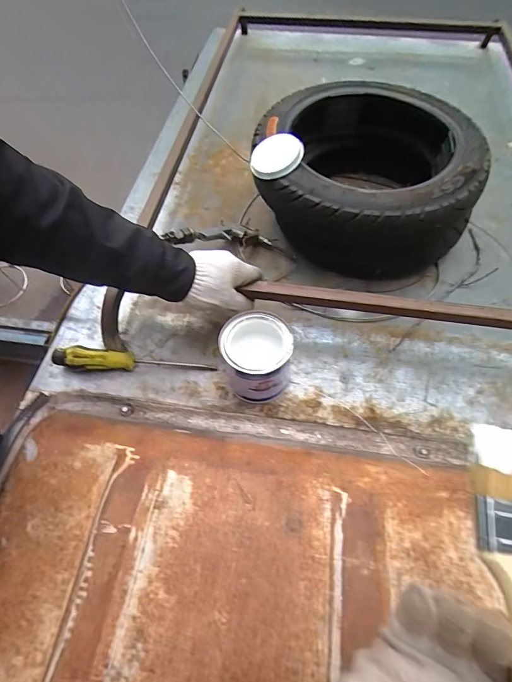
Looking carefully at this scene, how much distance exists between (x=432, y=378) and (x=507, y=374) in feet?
0.367

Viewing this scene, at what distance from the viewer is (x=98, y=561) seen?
351 mm

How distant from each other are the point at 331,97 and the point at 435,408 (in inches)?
21.45

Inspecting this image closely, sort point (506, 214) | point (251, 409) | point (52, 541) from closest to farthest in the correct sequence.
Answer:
1. point (52, 541)
2. point (251, 409)
3. point (506, 214)

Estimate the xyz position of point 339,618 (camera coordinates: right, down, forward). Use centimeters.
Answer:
(7.4, 24.4, 32.5)

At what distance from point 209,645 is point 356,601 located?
0.441ft

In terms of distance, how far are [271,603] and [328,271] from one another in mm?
483

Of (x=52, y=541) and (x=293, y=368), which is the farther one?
(x=293, y=368)

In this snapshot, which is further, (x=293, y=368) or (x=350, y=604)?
(x=293, y=368)

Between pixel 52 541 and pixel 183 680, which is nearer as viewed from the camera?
pixel 183 680

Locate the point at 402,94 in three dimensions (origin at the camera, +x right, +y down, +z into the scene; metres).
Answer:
(0.244, -0.409, 0.615)

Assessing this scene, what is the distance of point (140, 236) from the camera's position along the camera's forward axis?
416 mm

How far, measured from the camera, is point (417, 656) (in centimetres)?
21.4

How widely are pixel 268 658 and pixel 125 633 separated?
0.128 m

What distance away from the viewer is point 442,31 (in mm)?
934

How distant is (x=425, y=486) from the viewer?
1.314 ft

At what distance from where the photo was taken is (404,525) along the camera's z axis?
1.218 ft

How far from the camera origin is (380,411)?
50.2 cm

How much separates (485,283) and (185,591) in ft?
2.004

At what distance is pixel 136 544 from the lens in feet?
1.194

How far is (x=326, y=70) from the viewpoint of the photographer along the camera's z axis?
102.0 cm

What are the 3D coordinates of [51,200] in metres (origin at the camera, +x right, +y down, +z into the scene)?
(-0.190, -0.131, 0.344)

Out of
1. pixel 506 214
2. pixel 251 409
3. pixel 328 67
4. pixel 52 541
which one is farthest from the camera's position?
pixel 328 67
